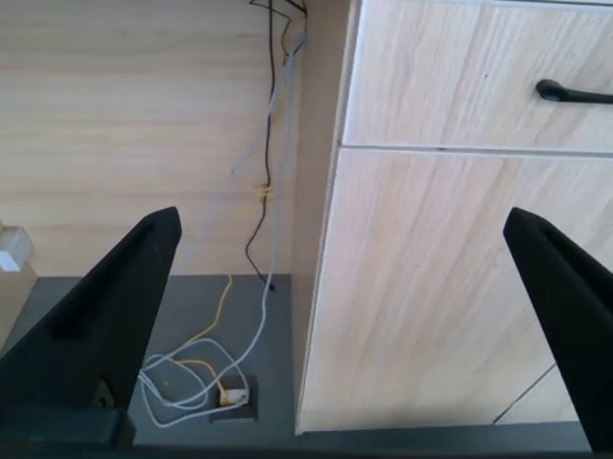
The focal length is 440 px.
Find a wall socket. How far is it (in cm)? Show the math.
Position in the image: (9, 249)
Edge pixels: (1, 268), (24, 230)
Size in the image = √((24 - 1)² + (268 - 230)²) = 44 px
True size ≈ 10.5 cm
Depth = focal length × true size / size in the image = 440 × 10.5 / 44 = 105.0 cm
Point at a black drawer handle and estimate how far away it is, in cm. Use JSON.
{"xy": [609, 94], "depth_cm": 34.5}
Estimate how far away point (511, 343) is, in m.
0.63
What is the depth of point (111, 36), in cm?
79.0
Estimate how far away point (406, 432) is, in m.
0.92
